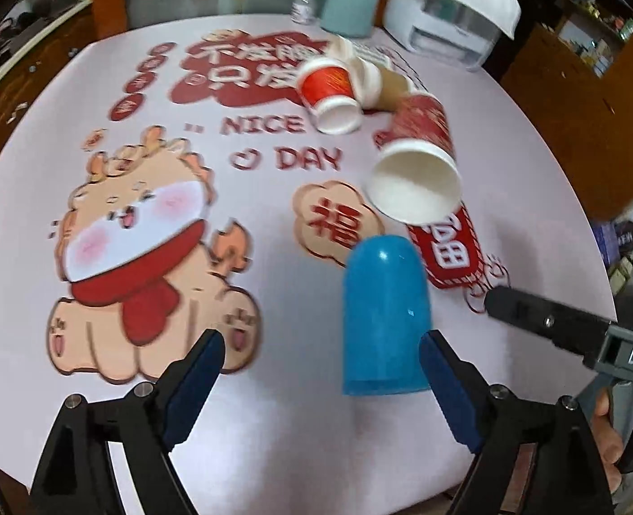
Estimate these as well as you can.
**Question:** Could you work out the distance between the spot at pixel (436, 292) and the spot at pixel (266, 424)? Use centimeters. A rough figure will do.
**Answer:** Around 19 centimeters.

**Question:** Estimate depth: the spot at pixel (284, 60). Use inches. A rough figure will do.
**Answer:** Roughly 15 inches.

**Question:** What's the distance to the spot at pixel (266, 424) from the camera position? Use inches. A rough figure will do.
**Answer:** About 7 inches from the camera.

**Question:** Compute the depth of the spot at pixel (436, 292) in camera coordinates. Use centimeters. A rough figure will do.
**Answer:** The spot at pixel (436, 292) sits about 24 centimeters away.

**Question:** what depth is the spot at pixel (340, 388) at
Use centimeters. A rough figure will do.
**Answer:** Somewhere near 20 centimeters.

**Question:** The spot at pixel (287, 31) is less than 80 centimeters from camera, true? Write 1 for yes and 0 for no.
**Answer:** 1

